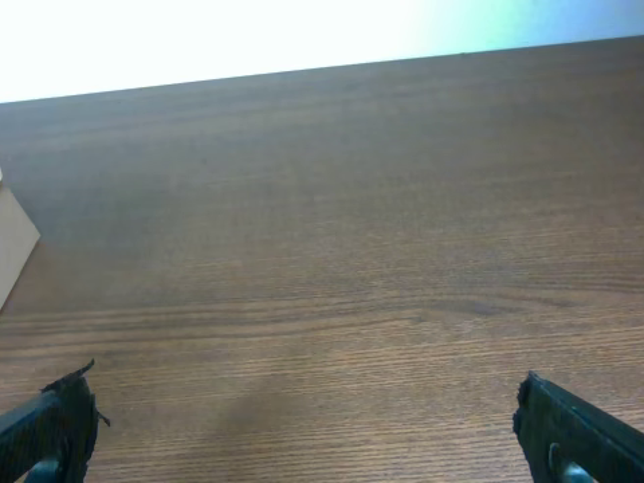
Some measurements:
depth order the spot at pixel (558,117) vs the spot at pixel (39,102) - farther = spot at pixel (39,102)
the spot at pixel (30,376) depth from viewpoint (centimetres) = 26.2
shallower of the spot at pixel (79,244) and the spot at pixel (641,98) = spot at pixel (79,244)
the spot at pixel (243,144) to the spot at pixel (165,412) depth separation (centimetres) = 20.8
